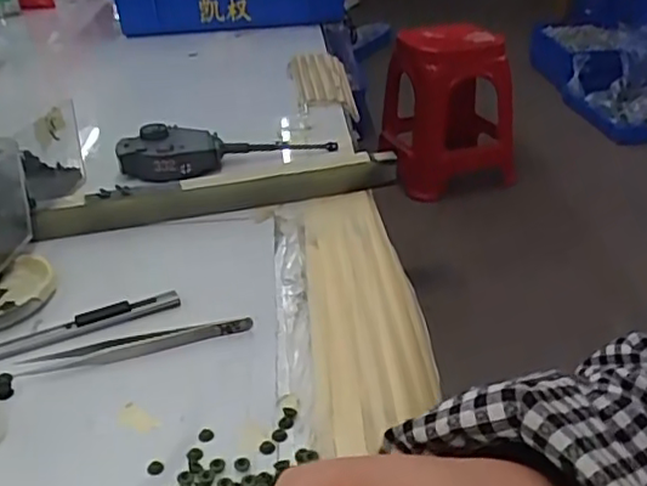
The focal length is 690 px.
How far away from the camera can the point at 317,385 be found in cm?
35.4

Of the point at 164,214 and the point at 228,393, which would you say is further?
the point at 164,214

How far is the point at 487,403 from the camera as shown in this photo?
0.22m

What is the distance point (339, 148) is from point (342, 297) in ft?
0.81

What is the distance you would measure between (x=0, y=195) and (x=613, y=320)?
1.89 metres

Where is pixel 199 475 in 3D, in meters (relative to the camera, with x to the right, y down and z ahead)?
(-0.055, 0.104, 0.309)

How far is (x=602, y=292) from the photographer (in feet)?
6.68

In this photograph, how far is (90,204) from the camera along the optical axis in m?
0.50

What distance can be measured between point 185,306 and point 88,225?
0.12m

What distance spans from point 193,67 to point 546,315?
133.4 cm

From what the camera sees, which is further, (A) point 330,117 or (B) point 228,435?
(A) point 330,117

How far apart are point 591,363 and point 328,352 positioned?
0.14 m

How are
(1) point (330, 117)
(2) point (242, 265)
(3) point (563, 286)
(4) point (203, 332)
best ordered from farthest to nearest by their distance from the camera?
(3) point (563, 286) → (1) point (330, 117) → (2) point (242, 265) → (4) point (203, 332)

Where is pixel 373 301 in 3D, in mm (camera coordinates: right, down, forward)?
(30, 36, 422)

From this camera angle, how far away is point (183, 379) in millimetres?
372

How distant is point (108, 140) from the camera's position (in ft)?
3.91

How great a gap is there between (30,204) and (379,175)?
0.26m

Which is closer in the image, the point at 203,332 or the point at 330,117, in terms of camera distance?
the point at 203,332

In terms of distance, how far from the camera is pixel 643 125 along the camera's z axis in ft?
8.30

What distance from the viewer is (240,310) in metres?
0.43

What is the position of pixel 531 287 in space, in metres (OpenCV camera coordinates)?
(0.607, 0.130, 2.025)

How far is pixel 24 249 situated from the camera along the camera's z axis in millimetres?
473

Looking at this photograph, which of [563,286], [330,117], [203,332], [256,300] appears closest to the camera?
[203,332]
